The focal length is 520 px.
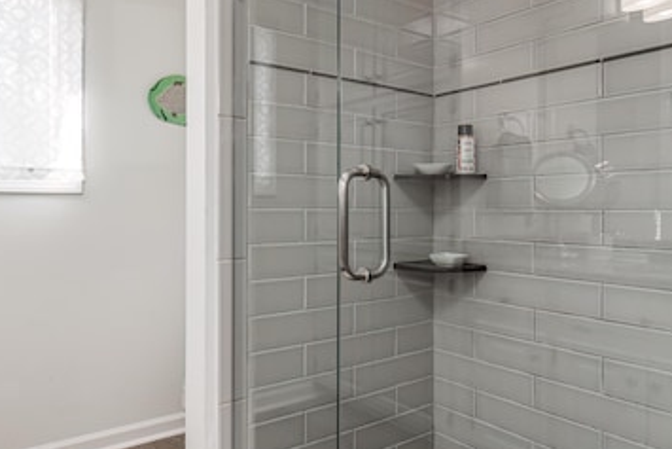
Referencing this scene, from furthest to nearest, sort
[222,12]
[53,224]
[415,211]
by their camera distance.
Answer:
[53,224], [415,211], [222,12]

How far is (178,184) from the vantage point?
2.63 m

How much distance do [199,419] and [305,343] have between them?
1.30ft

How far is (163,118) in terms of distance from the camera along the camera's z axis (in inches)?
101

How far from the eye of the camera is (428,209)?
197cm

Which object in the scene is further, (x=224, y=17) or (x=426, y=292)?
(x=426, y=292)

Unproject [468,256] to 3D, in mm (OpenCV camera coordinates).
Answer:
(478, 118, 2014)

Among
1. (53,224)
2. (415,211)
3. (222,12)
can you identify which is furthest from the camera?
(53,224)

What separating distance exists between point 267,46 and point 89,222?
4.48ft

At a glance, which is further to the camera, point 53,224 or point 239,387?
point 53,224

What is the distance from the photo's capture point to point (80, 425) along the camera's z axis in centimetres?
236

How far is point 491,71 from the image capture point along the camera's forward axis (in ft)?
6.47

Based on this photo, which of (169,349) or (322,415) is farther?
(169,349)

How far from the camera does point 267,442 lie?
5.26ft

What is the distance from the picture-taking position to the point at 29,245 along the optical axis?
220 cm

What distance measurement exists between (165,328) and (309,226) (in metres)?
1.42

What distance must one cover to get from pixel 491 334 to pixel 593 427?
0.41m

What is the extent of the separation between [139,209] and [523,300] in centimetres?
178

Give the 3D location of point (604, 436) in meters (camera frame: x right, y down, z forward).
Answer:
(0.81, 0.65, 1.72)

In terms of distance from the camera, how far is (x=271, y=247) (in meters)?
1.59

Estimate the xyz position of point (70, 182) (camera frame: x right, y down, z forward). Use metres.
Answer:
(-1.24, -0.19, 2.30)

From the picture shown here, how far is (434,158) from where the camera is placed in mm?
2018

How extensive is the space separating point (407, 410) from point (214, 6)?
1500mm
